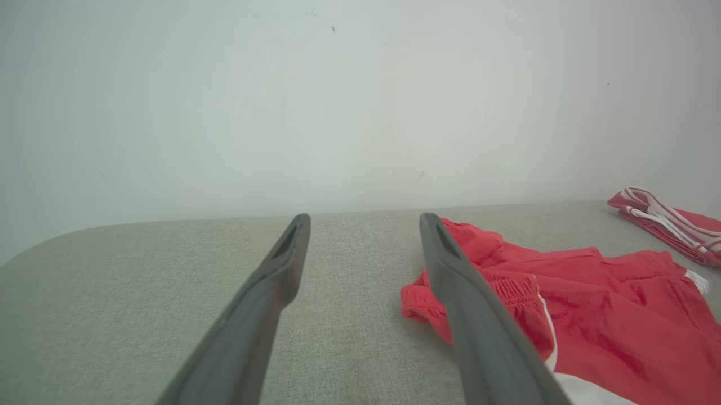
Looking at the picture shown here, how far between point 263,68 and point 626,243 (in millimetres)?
594

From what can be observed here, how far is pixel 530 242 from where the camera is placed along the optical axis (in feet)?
1.159

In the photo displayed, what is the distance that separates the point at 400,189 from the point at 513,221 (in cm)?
23.6

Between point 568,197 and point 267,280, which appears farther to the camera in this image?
point 568,197

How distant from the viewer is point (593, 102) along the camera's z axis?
0.560 metres

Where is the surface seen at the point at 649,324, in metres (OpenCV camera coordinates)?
(0.233, 0.089, 0.209)

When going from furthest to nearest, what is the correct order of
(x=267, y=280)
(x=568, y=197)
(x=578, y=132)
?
1. (x=568, y=197)
2. (x=578, y=132)
3. (x=267, y=280)

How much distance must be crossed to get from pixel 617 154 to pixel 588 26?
32.5 centimetres

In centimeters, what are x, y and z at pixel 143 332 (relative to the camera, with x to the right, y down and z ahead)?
(-17.7, 9.7, 21.8)

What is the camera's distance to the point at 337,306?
0.247 meters

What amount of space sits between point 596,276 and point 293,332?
273mm

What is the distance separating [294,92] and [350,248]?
0.963 ft

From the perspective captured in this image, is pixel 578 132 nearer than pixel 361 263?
No

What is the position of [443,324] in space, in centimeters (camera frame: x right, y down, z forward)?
(5.8, 7.8, 19.2)

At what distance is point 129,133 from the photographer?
0.435 m

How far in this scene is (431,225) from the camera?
10.1 cm

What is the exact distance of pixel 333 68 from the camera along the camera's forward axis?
44.5cm

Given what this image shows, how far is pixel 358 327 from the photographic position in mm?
230

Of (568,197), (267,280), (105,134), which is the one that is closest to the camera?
(267,280)

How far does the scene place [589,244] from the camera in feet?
1.178

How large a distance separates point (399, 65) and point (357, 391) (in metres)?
0.470

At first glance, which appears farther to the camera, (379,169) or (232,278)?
(379,169)

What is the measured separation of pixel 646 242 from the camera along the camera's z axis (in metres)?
0.378
